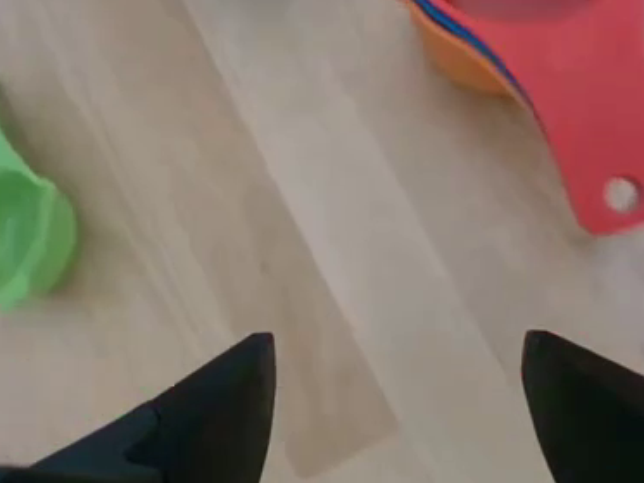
For the fingers to line up with the red measuring cup at column 553, row 25, the hand should shift 5 centimeters right.
Counting only the direction the gripper points, the red measuring cup at column 553, row 25 is ahead of the jaw tips by 9 centimeters.
To be aimed dead at the red measuring cup at column 553, row 25, I should move in my camera view up.
